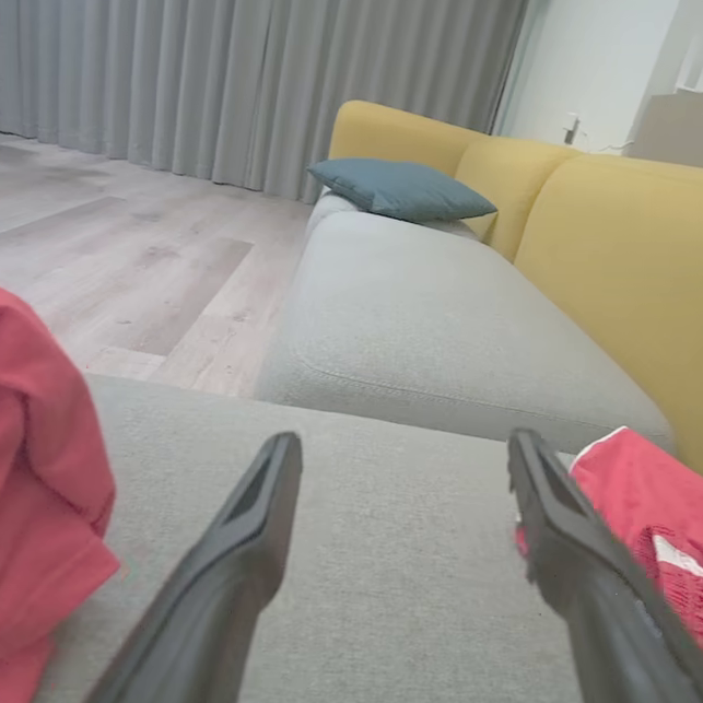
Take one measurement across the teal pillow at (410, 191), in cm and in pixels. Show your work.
Actual size ≈ 64.0 cm
Edges: (308, 168), (495, 211)
Size in the image = √((495 − 308)² + (211 − 168)²) = 192 px
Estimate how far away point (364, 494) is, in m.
0.355
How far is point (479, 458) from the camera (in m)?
0.444
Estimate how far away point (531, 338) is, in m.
0.815
